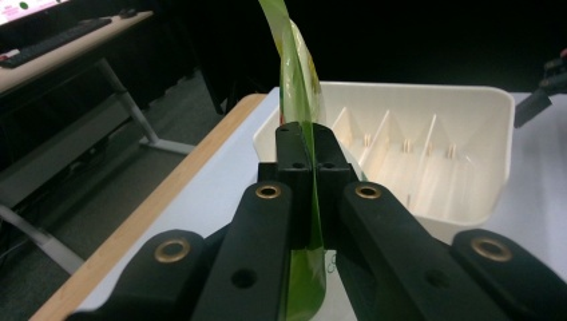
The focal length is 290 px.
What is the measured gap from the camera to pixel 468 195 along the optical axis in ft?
0.984

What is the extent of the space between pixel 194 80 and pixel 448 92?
2.562 m

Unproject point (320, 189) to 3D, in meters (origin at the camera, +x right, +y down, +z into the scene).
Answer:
(0.012, 0.009, 0.088)

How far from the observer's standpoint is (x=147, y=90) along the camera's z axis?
228.8 centimetres

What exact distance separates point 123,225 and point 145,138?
1.664 m

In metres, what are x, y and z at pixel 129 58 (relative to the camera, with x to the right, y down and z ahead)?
(-1.120, -0.745, 2.104)

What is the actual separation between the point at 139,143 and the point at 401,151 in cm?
191.0

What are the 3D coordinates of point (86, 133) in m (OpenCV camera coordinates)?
(-1.086, -0.149, 1.594)

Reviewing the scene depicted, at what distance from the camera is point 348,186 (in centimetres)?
8.0

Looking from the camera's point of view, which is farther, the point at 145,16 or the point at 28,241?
the point at 28,241

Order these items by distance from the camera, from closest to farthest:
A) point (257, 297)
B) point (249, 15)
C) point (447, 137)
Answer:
point (257, 297) < point (447, 137) < point (249, 15)

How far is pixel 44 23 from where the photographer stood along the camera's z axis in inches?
66.33

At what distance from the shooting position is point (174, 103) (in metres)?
2.329

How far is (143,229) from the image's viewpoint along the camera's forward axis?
1.351 ft

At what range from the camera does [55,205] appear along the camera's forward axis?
65.78 inches

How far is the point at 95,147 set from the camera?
6.372ft

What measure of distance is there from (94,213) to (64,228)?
154 mm

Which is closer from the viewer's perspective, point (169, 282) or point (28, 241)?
point (169, 282)

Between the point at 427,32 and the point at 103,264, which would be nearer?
the point at 103,264

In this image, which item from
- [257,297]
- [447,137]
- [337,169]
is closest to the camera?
[257,297]

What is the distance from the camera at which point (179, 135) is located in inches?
75.32

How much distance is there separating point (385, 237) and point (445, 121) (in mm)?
310

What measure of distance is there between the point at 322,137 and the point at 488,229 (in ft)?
0.867
